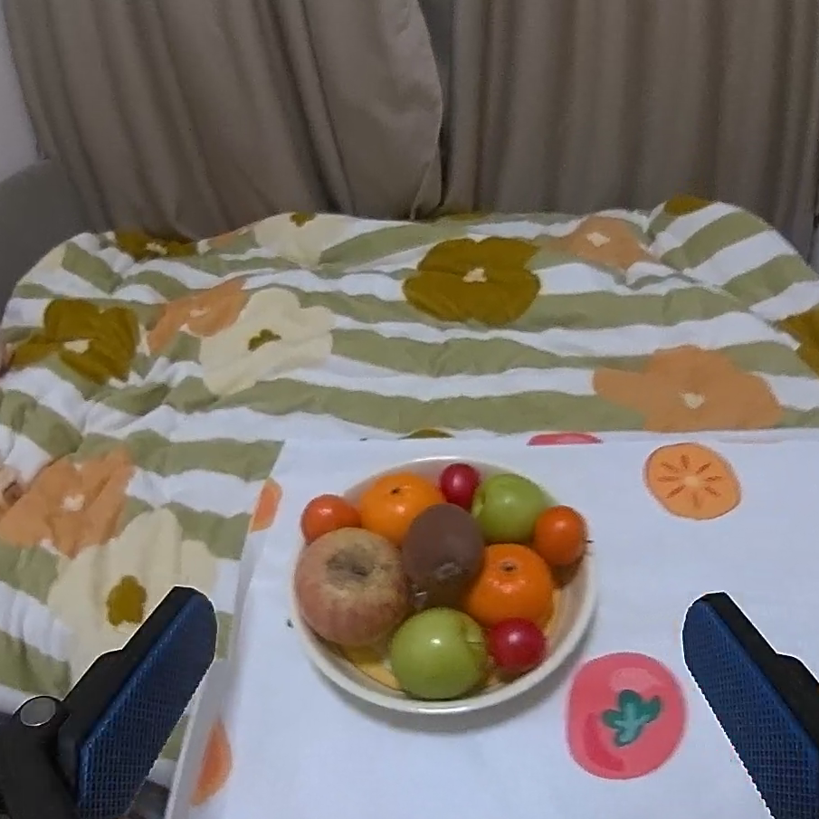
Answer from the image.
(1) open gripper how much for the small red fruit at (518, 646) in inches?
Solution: 1.2
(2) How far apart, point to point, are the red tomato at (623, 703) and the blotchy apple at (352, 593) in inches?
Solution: 7.0
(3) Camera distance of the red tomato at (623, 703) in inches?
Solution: 11.8
